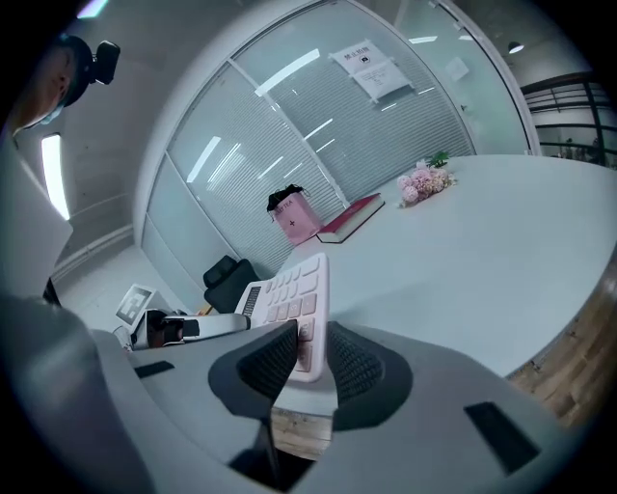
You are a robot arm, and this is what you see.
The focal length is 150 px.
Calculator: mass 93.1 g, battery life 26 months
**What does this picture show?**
A wide-angle view from a gripper holding a pale pink calculator by a white table, with a pink drawstring bag, a red book and a bunch of flowers near a glass partition.

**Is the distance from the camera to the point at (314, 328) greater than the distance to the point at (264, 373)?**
yes

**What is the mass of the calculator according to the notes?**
93.1 g

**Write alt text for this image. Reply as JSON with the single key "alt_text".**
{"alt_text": "Fisheye view of a gripper holding a light pink calculator beside a white table with a pink bag, a red book and pink flowers, in front of a glass wall with blinds."}

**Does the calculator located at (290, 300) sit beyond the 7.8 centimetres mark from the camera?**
yes

